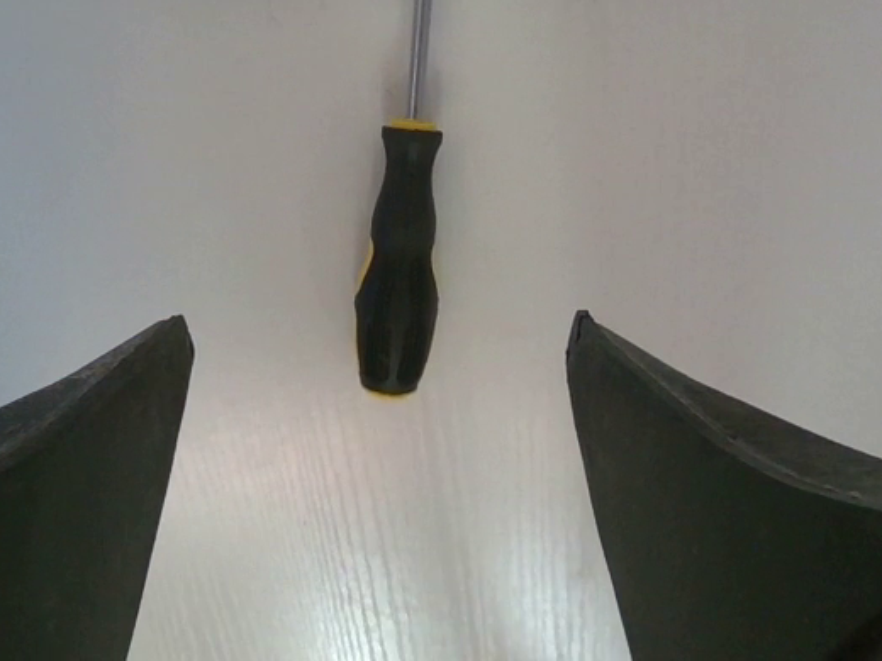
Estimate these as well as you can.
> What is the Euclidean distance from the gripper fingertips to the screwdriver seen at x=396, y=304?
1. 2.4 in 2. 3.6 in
1
